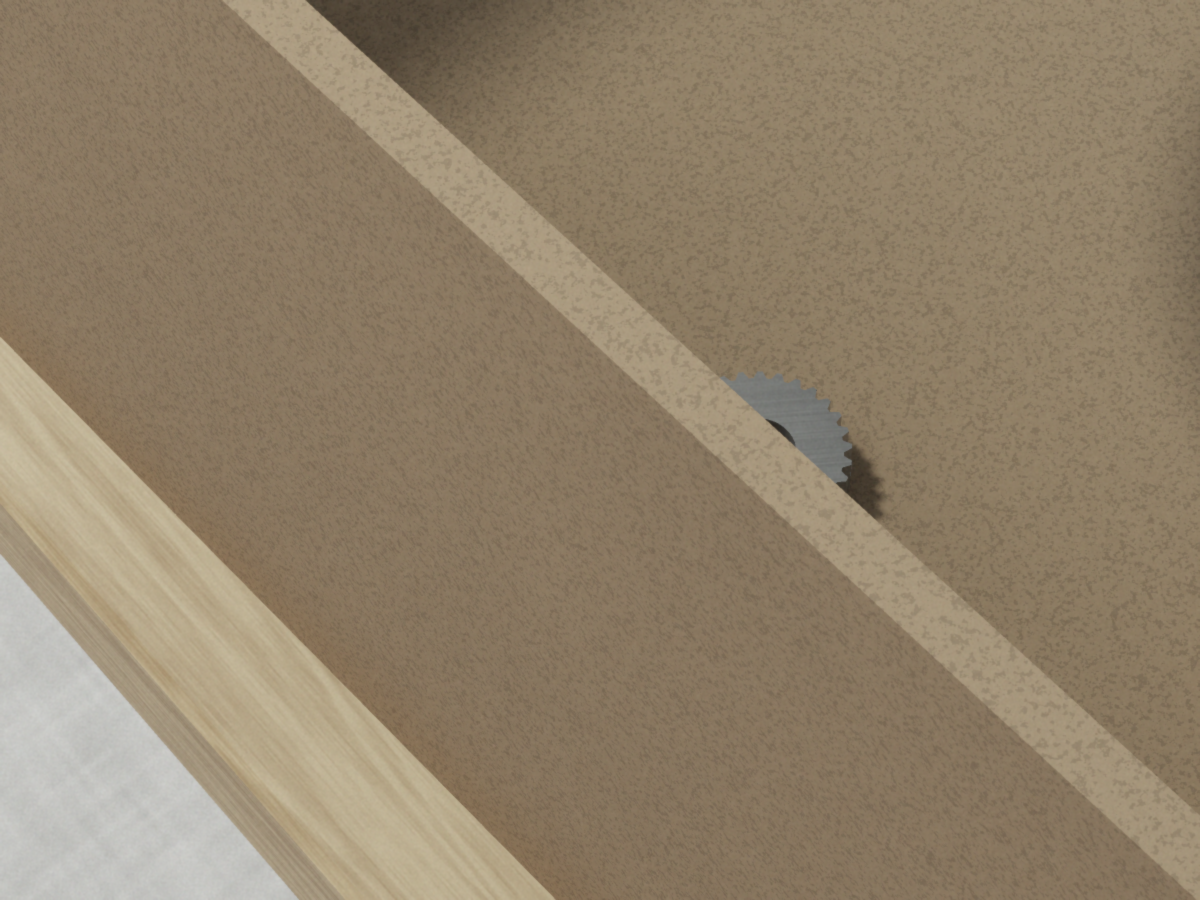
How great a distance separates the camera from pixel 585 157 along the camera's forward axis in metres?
0.676

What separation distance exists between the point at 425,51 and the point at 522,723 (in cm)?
16.5

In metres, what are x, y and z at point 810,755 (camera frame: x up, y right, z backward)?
(-0.037, 0.026, -0.483)

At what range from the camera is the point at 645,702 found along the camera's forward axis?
1.701ft

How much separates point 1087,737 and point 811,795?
68 mm

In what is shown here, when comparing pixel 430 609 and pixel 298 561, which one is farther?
pixel 298 561

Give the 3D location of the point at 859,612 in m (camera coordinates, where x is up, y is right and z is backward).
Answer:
(-0.018, 0.029, -0.443)

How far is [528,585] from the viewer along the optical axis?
52.7 centimetres

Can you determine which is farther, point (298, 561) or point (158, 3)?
point (298, 561)

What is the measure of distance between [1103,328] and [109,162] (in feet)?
0.599

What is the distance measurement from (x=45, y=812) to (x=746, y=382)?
775 millimetres

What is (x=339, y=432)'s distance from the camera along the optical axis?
551mm

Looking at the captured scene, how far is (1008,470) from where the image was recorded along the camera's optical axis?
2.107ft

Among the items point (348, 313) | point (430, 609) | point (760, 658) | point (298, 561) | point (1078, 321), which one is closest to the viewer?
point (760, 658)

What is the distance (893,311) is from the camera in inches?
25.93

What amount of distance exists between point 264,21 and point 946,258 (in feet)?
0.683

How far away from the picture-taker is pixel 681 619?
489 millimetres

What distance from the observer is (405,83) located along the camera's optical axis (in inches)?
26.97

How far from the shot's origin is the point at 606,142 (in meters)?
0.678

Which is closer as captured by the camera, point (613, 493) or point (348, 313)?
point (613, 493)

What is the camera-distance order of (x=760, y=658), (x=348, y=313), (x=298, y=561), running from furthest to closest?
(x=298, y=561) → (x=348, y=313) → (x=760, y=658)

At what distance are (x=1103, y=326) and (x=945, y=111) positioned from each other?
51 millimetres

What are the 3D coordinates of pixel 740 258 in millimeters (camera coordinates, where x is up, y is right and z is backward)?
(32, 24, -665)
